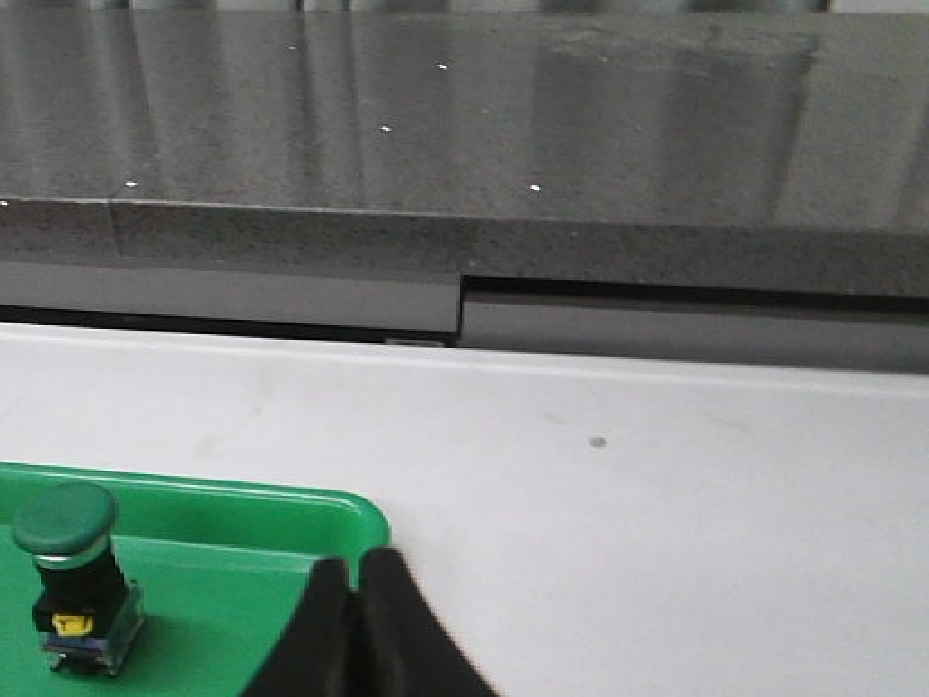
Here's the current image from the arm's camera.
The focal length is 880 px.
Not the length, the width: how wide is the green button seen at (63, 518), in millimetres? Roughly 36 mm.
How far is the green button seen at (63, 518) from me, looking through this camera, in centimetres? It's about 33.5 cm away.
